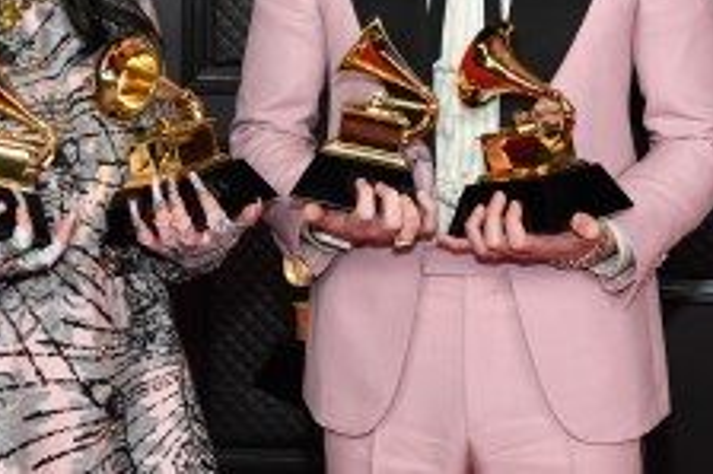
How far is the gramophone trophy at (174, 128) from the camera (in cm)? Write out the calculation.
Endpoints: (129, 35), (129, 243)
True size ~ 24.8 cm
Size in the image = 243 - 35 = 208 px
Focal length ~ 2110 px
Distance from the camera = focal length * true size / size in the image = 2110 * 24.8 / 208 = 251.6 cm
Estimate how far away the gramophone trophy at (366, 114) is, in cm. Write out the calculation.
Endpoints: (373, 20), (306, 203)
True size ~ 23.2 cm
Size in the image = sqrt((373 - 306)**2 + (203 - 20)**2) = 195 px
Distance from the camera = focal length * true size / size in the image = 2110 * 23.2 / 195 = 251.0 cm
